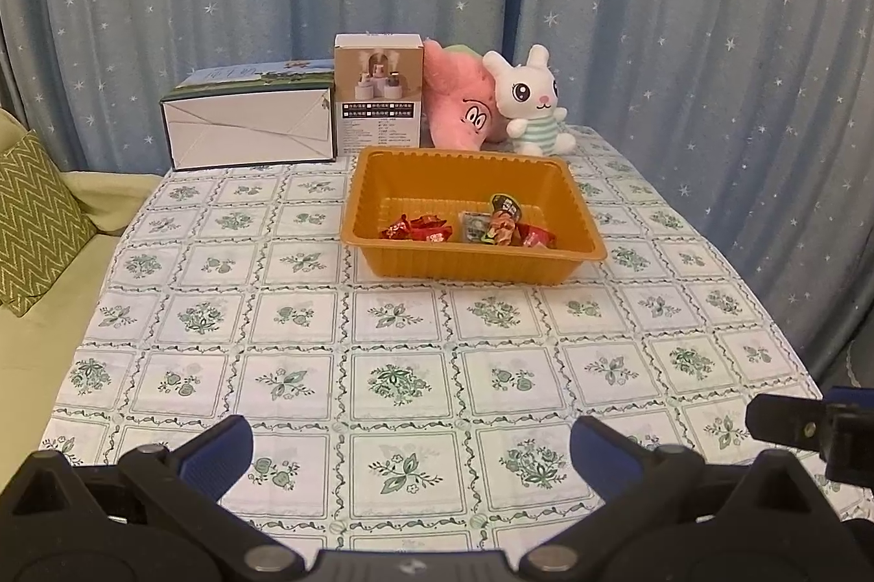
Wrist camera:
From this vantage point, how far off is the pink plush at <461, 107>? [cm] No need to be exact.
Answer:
71 cm
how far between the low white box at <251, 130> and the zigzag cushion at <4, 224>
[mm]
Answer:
769 mm
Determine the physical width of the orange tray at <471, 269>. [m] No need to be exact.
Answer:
0.27 m
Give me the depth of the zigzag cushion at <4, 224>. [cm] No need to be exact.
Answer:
85 cm
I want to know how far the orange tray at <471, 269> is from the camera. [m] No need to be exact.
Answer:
0.50 m
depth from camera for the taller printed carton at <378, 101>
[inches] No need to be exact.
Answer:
27 in
